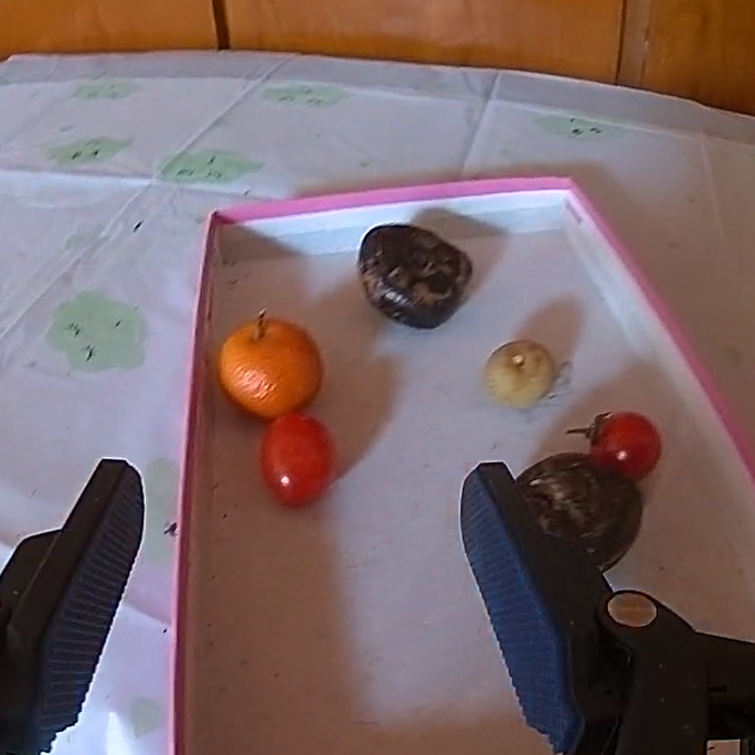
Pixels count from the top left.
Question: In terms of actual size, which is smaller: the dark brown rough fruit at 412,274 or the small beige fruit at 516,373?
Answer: small beige fruit

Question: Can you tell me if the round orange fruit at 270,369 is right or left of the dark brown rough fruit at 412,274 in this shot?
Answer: left

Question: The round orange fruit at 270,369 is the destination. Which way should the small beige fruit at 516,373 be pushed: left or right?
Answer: left

